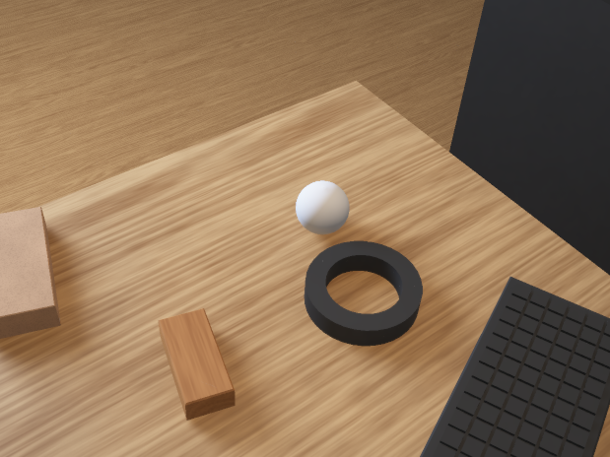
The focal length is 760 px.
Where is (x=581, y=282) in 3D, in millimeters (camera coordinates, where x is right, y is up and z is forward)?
(293, -57, 792)

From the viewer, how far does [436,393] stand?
687 mm

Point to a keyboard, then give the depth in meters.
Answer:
(528, 394), 0.670 meters

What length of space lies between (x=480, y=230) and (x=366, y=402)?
262 millimetres

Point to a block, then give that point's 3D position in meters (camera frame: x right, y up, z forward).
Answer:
(196, 363), at (-0.094, -0.118, 0.668)

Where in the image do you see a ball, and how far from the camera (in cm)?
[322,208], 78.3 cm

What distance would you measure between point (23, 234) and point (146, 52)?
1.99m

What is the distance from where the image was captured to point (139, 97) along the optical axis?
2454mm

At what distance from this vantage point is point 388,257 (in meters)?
0.77

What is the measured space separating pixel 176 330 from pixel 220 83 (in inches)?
76.17

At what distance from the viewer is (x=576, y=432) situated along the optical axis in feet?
2.12

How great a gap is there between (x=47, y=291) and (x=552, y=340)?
47.3 centimetres

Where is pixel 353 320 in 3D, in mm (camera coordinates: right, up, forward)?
(45, -86, 712)

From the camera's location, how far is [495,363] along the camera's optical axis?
27.26 inches

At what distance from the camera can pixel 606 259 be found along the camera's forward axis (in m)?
1.13

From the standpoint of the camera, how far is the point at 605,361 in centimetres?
69.9

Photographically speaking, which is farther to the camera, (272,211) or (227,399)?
(272,211)

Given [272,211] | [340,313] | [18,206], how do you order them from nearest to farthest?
[340,313]
[272,211]
[18,206]

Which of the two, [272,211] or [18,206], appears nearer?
[272,211]

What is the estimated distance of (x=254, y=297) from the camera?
75.7 cm
